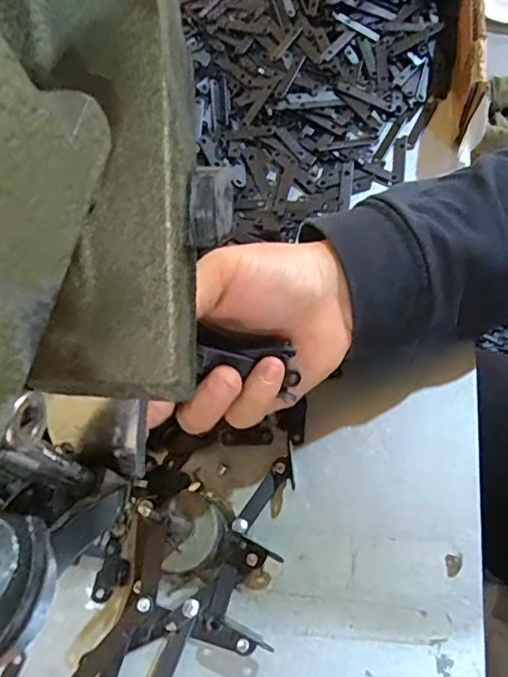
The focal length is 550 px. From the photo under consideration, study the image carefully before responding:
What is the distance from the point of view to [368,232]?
27.3 cm

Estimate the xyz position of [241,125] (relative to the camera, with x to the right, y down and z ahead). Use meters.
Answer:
(-0.010, -0.168, 0.426)

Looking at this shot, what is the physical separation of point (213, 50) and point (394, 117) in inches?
6.66

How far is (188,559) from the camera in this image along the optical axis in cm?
28.4

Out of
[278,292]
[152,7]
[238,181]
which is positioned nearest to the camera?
[152,7]

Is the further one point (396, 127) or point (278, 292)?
point (396, 127)

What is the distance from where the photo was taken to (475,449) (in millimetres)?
291

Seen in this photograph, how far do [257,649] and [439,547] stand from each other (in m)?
0.102

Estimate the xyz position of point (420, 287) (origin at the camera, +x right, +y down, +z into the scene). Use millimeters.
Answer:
(86, -26, 274)

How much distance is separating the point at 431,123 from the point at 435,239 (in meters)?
0.191

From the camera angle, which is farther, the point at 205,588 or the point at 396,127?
the point at 396,127

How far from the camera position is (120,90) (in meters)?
0.129

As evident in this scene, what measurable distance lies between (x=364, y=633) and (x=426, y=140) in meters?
0.333

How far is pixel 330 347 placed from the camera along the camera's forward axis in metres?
0.266

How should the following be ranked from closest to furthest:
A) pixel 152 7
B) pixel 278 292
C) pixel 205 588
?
pixel 152 7
pixel 278 292
pixel 205 588

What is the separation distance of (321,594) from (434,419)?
110 millimetres

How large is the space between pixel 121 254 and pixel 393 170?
0.296 meters

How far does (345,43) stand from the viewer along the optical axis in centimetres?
43.9

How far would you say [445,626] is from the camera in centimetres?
26.0

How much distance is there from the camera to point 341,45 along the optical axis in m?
0.437

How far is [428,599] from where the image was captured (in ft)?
0.874

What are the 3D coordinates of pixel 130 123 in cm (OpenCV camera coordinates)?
(-2.9, -5.2, 13.3)

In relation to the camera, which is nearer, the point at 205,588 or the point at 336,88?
the point at 205,588
